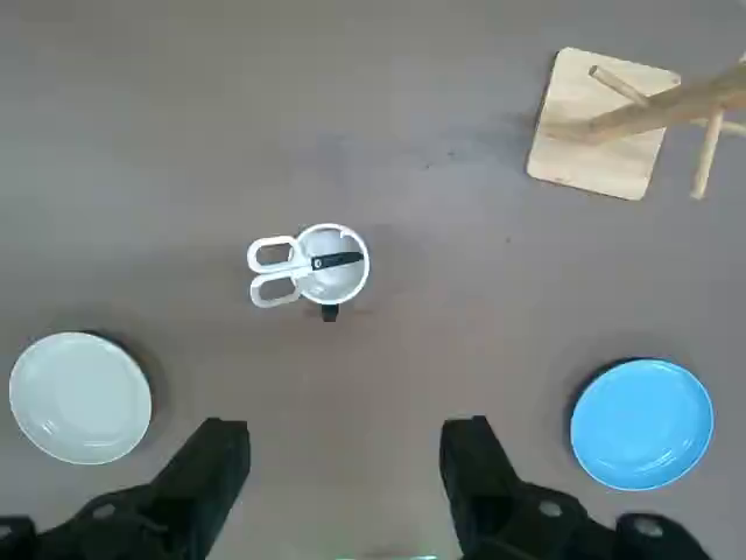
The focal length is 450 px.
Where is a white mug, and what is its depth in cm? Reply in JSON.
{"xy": [332, 286], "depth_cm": 59.1}
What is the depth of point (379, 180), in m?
0.59
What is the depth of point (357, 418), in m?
0.65
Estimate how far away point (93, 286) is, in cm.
62.3
